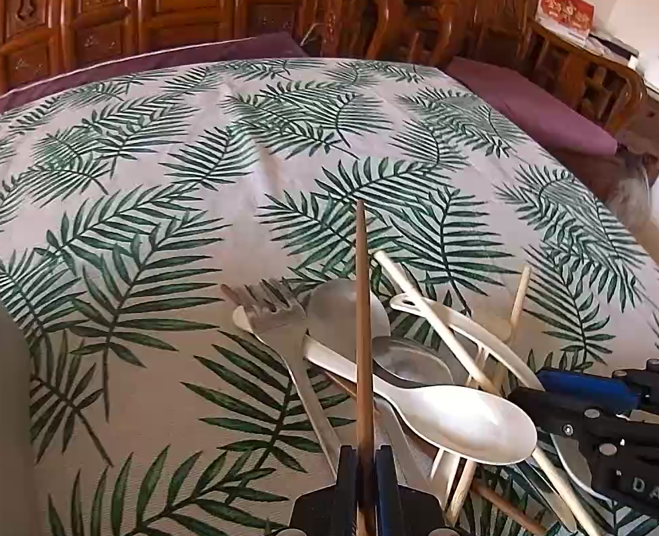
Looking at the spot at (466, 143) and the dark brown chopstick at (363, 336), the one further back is the spot at (466, 143).
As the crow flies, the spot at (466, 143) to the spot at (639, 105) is 93.4 centimetres.
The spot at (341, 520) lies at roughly 7.7 centimetres from the camera.
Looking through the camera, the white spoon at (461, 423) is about 16.0 centimetres away.
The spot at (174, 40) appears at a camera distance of 97.6 centimetres.
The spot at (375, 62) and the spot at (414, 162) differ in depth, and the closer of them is the spot at (414, 162).
